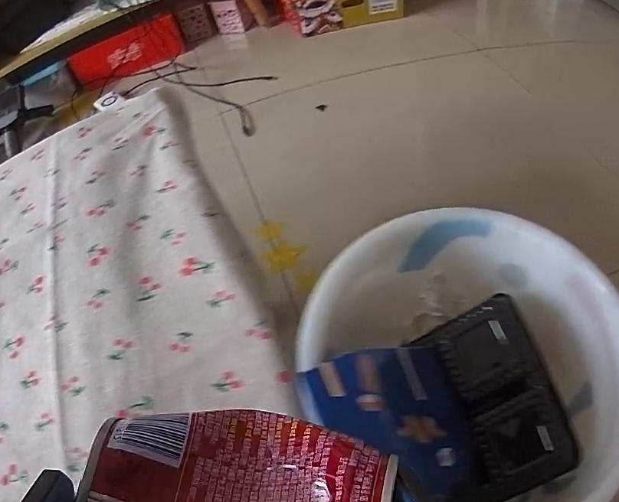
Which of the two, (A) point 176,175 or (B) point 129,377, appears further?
(A) point 176,175

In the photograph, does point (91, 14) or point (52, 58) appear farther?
point (52, 58)

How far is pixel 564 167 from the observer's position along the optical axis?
70.8 centimetres

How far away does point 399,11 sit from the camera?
105.1 cm

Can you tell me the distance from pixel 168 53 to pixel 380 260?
1031 mm

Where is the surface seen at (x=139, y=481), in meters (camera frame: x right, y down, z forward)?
(-0.037, 0.051, 0.091)

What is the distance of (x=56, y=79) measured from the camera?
1000 mm

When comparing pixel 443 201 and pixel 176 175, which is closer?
pixel 176 175

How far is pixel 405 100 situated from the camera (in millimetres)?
845

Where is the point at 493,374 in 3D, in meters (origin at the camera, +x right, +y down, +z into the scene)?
(0.101, 0.061, 0.236)

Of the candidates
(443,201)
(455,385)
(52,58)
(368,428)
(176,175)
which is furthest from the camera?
(52,58)

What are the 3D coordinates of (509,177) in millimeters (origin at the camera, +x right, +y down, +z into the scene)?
(317, -128, 702)

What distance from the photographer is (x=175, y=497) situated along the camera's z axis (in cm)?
9.0

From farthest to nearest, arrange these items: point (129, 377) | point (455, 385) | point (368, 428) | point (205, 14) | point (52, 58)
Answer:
point (205, 14) → point (52, 58) → point (455, 385) → point (129, 377) → point (368, 428)

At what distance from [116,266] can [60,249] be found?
5.1 centimetres

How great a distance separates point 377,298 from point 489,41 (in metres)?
0.961

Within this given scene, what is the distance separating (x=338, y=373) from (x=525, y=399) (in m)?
0.117

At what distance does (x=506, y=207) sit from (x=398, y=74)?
389mm

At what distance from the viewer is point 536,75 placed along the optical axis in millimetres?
880

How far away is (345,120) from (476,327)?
25.08 inches

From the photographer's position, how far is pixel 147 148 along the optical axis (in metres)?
0.336

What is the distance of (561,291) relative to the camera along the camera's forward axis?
0.261m

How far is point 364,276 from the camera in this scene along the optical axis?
10.24 inches
